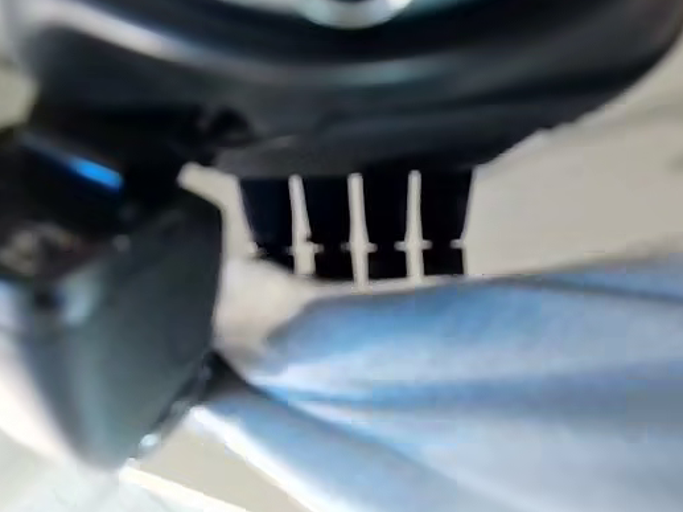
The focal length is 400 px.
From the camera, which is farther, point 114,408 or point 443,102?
point 114,408

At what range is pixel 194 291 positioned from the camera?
0.272 feet

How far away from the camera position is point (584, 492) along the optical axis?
0.085 metres

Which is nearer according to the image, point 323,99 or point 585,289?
point 323,99

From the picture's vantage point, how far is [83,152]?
0.204 ft

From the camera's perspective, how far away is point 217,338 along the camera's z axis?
0.111 m

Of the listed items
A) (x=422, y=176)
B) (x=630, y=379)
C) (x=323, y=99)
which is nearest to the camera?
(x=323, y=99)

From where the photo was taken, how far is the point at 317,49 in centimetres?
4.9

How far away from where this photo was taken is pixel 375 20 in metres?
0.047

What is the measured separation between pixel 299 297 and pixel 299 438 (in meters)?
0.041

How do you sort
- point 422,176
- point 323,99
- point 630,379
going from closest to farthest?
point 323,99 → point 630,379 → point 422,176

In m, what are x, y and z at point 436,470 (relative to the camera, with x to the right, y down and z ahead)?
(0.025, 0.057, 0.103)

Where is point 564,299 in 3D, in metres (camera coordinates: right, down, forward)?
(0.050, 0.010, 0.085)

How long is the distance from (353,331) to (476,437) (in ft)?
0.134

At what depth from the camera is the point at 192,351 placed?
0.305 ft

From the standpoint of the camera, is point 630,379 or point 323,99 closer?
point 323,99

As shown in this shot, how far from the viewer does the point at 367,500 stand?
0.105m

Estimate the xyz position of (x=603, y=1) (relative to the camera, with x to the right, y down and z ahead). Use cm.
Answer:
(2.9, -2.8, 4.3)

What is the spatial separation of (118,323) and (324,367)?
0.057 m

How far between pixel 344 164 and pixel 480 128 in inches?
1.15

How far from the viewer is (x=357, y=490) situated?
4.22 inches

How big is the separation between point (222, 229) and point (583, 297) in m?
0.078

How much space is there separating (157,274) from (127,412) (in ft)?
0.108
